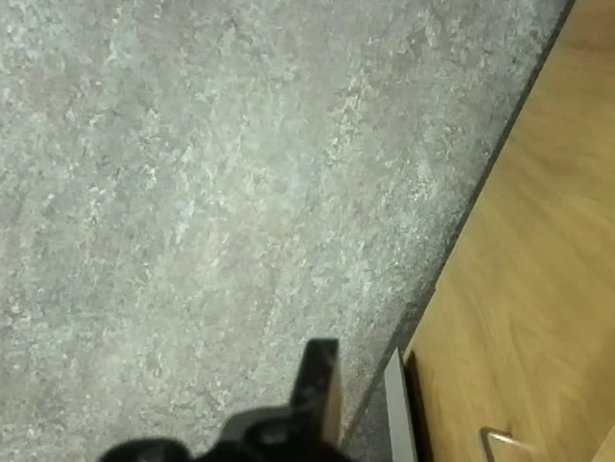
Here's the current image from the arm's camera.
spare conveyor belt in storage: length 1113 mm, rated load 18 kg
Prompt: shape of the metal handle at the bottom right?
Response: bent bar, like a squared-off hook

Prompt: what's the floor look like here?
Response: mottled grey, smooth flooring

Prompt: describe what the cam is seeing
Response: A downward view of a speckled grey floor with light wood cabinetry along the right side, a slightly open drawer or door near the bottom, and dark blurry gripper parts at the bottom edge.

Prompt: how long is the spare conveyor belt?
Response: 1113 mm

Prompt: Report the depth value at point [376, 401]. Round it.
Response: It's about 117 cm away.

